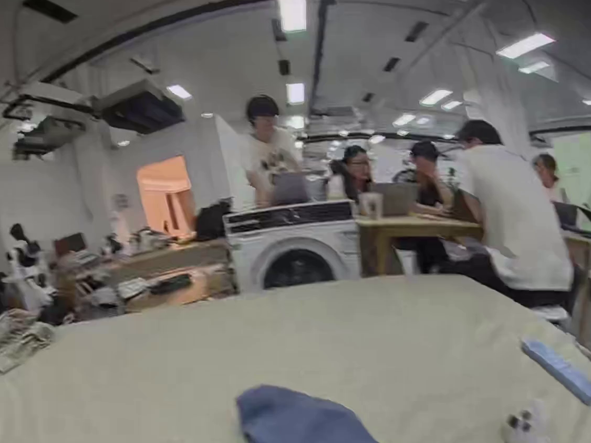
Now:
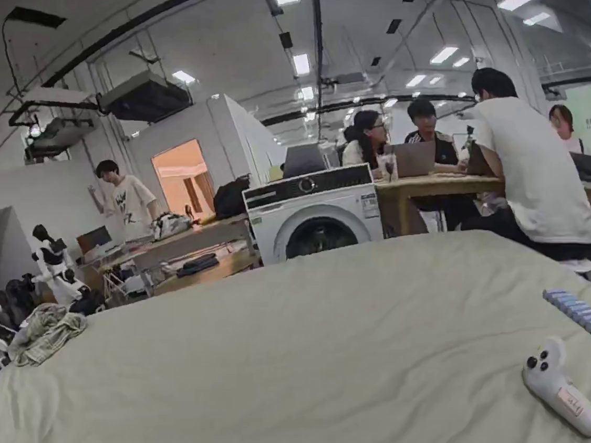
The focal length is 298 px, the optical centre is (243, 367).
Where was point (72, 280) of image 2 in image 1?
[43, 284]
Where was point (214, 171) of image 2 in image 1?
[197, 190]
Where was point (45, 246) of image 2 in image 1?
[20, 247]
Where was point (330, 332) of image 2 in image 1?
[310, 374]
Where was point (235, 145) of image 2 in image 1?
[219, 166]
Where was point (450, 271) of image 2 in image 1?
[430, 316]
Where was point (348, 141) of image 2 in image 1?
[333, 174]
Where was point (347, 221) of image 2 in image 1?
[326, 255]
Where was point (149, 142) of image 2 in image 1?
[136, 153]
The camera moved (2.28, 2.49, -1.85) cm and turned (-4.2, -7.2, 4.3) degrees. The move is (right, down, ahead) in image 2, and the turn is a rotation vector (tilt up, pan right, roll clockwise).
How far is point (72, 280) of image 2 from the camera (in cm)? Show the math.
Match in image 1: (43, 284)
Lens distortion: too large to triangulate
Estimated depth: about 353.0 cm
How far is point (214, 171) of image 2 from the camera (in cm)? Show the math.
Match in image 1: (197, 190)
Lens distortion: too large to triangulate
Estimated depth: about 531.4 cm
